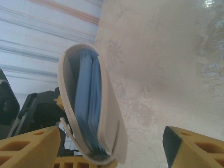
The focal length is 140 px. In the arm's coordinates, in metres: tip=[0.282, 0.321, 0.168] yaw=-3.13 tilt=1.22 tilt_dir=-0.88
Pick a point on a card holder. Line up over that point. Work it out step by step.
Card holder: at (88, 105)
Where the gripper would land: (112, 132)
Error right in the image: about -0.002 m
Error up in the image: about 0.018 m
Image right, in the arm's axes = (cos(yaw), sin(yaw)) = (cos(-3.13), sin(-3.13)) = (-1.000, -0.012)
Image up, in the arm's axes = (-sin(yaw), cos(yaw)) = (0.012, -1.000)
Move = error right * image right + error up * image up = -0.002 * (-1.000, -0.012) + 0.018 * (0.012, -1.000) = (0.002, -0.018) m
Target = tip + move = (0.282, 0.321) + (0.002, -0.018) = (0.284, 0.303) m
Length of the move = sqrt(0.002^2 + (-0.018)^2) = 0.018 m
Lined up before moving (within 0.02 m)? 0.018 < 0.02, so yes
